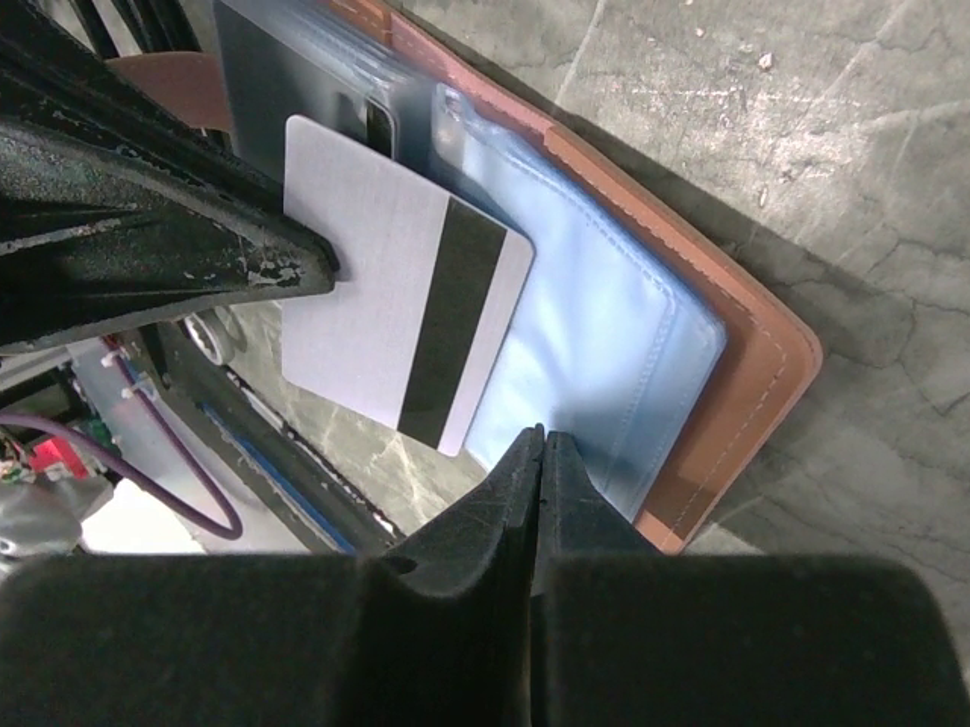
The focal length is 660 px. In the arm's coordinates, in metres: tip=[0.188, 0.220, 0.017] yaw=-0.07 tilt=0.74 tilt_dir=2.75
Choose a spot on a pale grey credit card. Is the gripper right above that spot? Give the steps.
Pale grey credit card: at (391, 341)
Where the gripper would land: (570, 423)
Error right in the picture ≈ -0.043 m
Error up in the picture ≈ 0.012 m
Picture right, in the arm's axes = (cos(yaw), sin(yaw)) = (cos(-0.07), sin(-0.07)) = (0.998, -0.070)
Picture up, in the arm's axes = (-sin(yaw), cos(yaw)) = (0.070, 0.998)
Move = error right × picture right + error up × picture up = -0.043 × (0.998, -0.070) + 0.012 × (0.070, 0.998) = (-0.042, 0.015) m
Target = tip + move = (0.188, 0.220) + (-0.042, 0.015) = (0.146, 0.235) m
Length of the move = √((-0.042)² + 0.015²) = 0.045 m
Lined up (within 0.02 m)? 0.045 ≥ 0.02, so no
